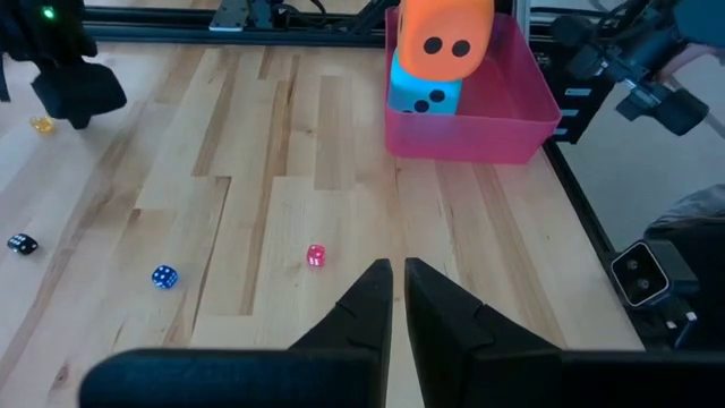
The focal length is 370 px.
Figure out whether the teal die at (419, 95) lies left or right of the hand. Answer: right
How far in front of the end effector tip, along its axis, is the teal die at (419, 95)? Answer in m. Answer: 0.316
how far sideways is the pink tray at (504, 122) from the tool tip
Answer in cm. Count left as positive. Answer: -12.9
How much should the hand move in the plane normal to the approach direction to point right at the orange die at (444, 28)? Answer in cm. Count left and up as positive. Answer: [-6.0, 9.4]
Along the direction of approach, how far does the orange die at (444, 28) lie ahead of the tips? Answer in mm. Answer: 269
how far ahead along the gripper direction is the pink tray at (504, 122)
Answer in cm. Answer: 28.0
